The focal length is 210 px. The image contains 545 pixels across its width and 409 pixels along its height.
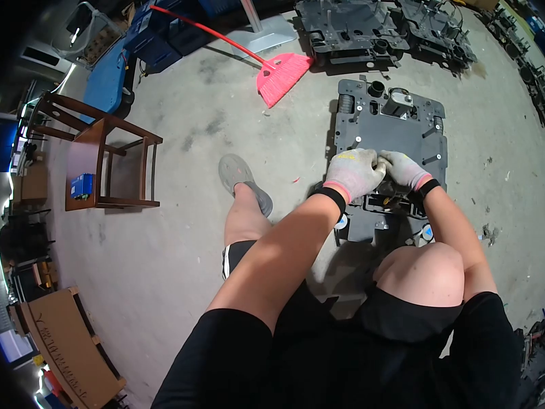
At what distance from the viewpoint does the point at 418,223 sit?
1.932 ft

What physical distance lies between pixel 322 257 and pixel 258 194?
355 millimetres

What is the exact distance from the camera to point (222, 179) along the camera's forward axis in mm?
830

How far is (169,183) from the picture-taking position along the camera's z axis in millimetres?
934

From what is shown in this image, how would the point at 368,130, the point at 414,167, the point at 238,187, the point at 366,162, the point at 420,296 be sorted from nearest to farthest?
the point at 420,296, the point at 366,162, the point at 414,167, the point at 368,130, the point at 238,187

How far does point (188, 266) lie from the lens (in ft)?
3.00

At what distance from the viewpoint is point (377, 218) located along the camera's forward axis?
0.63 metres

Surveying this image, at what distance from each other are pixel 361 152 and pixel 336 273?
56.1cm

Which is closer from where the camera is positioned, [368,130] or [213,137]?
[368,130]

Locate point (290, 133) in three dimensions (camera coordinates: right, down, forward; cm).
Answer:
(6.7, -28.9, 82.0)

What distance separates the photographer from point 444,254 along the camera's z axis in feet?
0.80

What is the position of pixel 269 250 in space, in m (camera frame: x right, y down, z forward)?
(-0.004, 0.060, 0.271)

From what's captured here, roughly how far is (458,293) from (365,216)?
427 mm

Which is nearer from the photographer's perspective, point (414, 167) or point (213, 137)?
point (414, 167)

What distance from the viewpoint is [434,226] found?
349 millimetres

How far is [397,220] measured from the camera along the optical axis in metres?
0.62

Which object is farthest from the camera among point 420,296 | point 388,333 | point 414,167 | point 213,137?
point 213,137

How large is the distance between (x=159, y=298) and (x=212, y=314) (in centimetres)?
97.5

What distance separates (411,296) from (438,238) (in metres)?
0.19

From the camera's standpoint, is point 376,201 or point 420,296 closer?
point 420,296

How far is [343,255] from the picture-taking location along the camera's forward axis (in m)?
0.78

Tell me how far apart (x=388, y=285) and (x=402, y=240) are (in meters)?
0.39

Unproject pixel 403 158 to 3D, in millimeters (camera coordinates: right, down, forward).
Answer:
(311, -118, 423)
